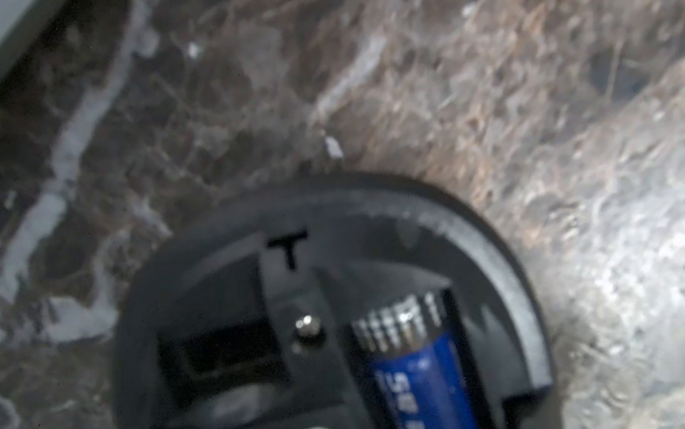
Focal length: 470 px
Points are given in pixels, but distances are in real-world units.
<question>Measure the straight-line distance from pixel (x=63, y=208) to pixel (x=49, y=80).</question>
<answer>0.021m.</answer>
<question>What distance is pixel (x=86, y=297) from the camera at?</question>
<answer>0.096m.</answer>
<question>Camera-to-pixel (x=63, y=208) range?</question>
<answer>0.095m.</answer>
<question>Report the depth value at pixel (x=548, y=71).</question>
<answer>0.077m.</answer>
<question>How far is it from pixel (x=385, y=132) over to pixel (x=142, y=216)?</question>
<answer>0.047m.</answer>
